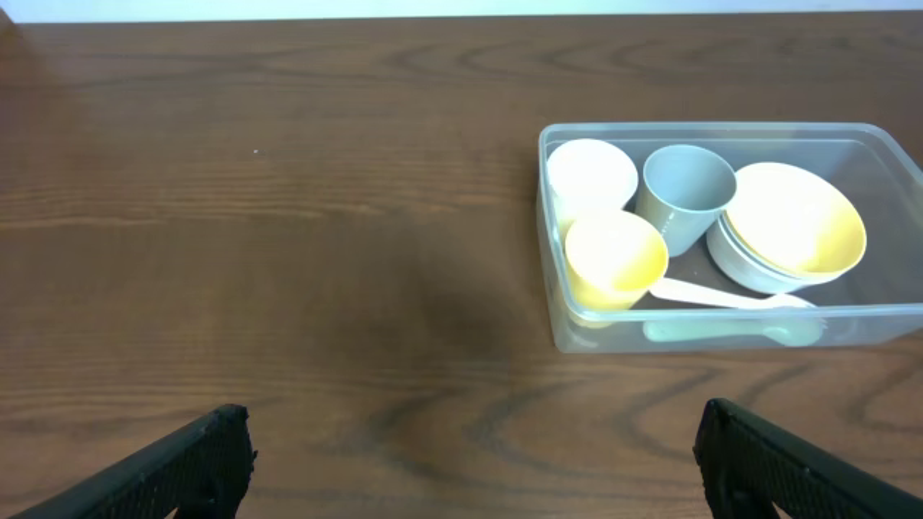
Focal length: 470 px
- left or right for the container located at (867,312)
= right
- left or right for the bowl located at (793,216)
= right
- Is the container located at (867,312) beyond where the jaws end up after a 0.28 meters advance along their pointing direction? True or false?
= False
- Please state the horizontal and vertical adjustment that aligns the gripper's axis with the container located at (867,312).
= 0.295 meters right; 0.112 meters down
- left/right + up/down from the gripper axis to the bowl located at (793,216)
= 0.299 meters right; 0.078 meters down
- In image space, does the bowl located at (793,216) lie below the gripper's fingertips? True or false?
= False
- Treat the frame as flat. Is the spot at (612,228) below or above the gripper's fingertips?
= Above
